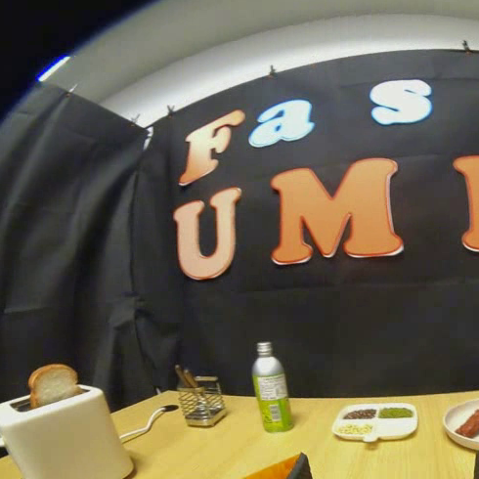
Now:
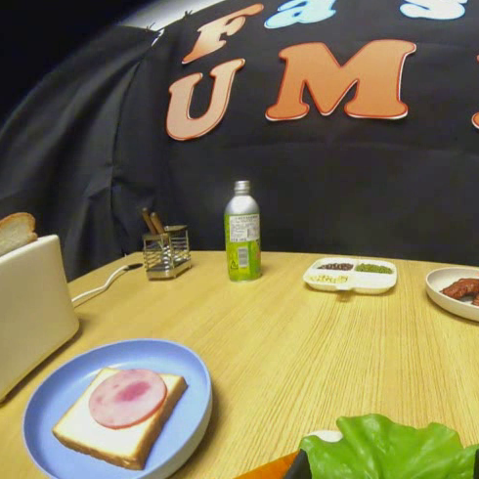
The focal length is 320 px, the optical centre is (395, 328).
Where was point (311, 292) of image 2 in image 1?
[341, 442]
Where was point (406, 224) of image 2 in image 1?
[420, 357]
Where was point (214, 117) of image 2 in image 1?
[224, 257]
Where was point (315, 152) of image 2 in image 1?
[326, 297]
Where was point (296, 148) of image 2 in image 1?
[307, 293]
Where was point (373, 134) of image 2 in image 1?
[376, 273]
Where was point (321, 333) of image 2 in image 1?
out of view
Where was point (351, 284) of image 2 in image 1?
[376, 434]
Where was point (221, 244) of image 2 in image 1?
[251, 394]
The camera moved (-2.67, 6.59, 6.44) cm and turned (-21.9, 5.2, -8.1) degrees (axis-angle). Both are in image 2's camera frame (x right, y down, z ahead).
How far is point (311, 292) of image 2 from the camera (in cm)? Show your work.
Same point in image 1: (341, 442)
Lens distortion: too large to triangulate
Depth: about 52.3 cm
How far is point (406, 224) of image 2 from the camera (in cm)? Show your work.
Same point in image 1: (420, 357)
Lens distortion: too large to triangulate
Depth: about 77.6 cm
